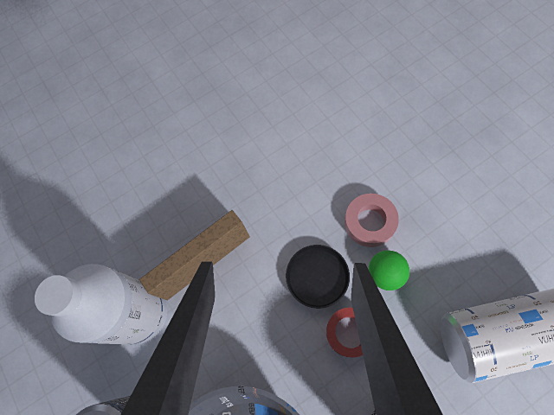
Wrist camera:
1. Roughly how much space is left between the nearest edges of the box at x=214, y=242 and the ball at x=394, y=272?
14 cm.
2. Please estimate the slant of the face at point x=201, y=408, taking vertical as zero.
15 deg.
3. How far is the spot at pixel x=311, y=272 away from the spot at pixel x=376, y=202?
11 cm.
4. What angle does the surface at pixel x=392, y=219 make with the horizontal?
0 deg.
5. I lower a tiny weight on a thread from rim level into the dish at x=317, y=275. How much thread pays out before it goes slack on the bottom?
1 cm.
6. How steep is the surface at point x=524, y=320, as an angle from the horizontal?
20 deg.
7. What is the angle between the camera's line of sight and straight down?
20 deg.
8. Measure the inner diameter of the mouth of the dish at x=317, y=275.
7 cm.
